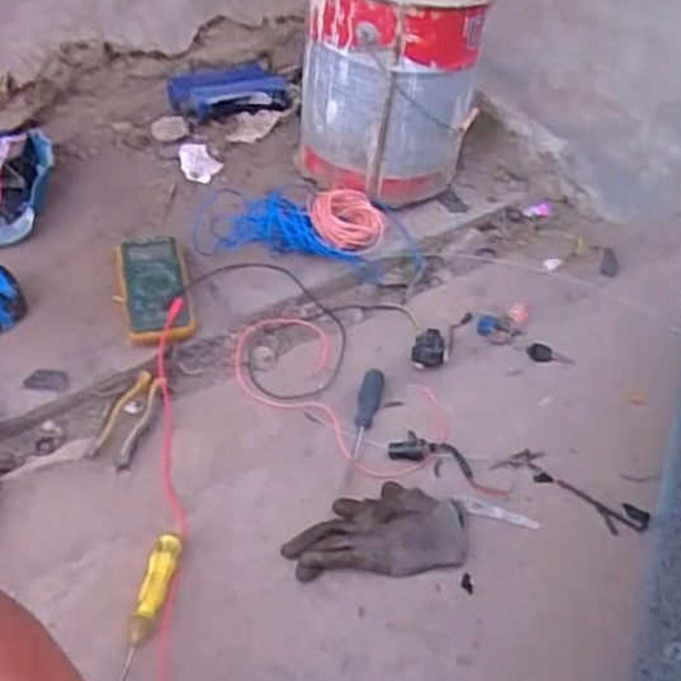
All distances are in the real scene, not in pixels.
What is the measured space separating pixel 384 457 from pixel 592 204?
0.662m

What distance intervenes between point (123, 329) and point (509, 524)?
0.594m

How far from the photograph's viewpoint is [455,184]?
1426 mm

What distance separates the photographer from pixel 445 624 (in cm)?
84.6

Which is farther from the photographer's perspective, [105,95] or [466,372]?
[105,95]

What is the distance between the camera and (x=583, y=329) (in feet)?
3.761

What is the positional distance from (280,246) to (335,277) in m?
0.099

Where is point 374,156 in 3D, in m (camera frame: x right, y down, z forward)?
(0.055, -0.295, 1.264)

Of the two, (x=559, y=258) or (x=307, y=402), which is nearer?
(x=307, y=402)

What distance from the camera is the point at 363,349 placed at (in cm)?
114.1

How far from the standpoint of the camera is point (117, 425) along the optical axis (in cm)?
105.7

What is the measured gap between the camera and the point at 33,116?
1452mm

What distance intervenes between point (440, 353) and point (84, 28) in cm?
94.1

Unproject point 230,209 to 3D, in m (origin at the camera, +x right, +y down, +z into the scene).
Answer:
(-0.179, -0.212, 1.283)

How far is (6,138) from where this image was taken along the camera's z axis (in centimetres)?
129.8

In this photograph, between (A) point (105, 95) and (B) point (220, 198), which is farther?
(A) point (105, 95)

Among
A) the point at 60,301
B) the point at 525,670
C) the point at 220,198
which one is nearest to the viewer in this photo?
the point at 525,670

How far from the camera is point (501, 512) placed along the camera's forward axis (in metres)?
0.947

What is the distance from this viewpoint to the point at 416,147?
1.278 metres

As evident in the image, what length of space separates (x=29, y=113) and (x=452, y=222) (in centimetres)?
79.5

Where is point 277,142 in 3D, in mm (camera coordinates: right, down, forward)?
(-123, -384, 1526)

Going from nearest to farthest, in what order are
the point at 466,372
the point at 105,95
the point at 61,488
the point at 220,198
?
the point at 61,488
the point at 466,372
the point at 220,198
the point at 105,95

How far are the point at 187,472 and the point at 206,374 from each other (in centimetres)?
17.5
